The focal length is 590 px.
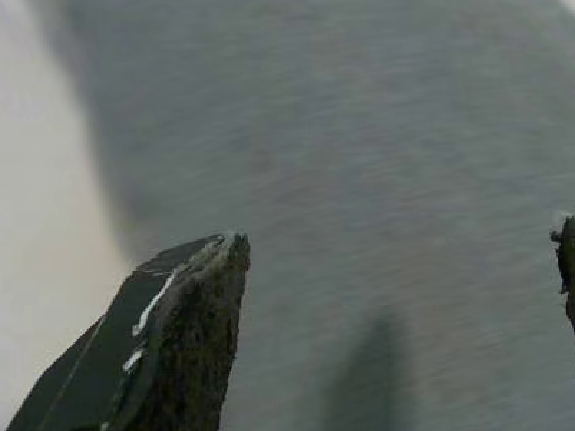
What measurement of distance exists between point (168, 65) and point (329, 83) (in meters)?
0.064

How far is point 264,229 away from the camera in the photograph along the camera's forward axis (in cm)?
18.8

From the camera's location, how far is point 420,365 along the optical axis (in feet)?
0.550

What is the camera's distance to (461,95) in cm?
20.4

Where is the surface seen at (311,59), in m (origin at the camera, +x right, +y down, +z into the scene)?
(0.009, -0.056, 0.206)

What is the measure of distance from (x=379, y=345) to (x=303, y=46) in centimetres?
11.0

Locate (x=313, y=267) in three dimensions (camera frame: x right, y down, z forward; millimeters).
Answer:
(8, 16, 179)

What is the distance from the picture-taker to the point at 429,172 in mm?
187

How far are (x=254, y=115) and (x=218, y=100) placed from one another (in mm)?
15

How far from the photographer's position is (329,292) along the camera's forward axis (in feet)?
0.573

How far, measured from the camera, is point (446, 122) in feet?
0.648

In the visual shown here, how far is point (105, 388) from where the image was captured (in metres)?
0.065

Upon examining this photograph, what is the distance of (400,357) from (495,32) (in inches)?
5.47

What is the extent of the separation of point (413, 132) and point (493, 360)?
3.07 inches

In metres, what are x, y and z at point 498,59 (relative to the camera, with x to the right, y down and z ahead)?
(0.083, -0.061, 0.218)

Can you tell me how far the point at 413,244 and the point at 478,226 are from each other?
24 millimetres

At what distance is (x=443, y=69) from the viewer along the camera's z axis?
207mm

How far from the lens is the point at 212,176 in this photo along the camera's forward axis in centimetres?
20.3
